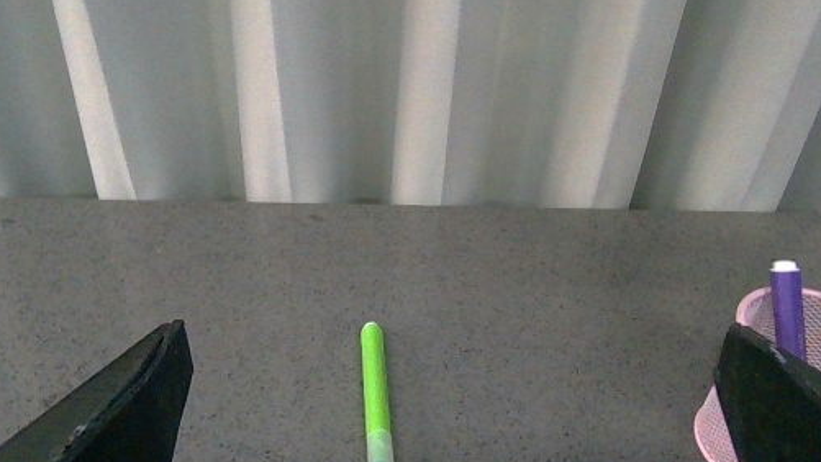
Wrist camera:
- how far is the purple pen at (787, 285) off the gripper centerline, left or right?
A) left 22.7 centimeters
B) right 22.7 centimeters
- B
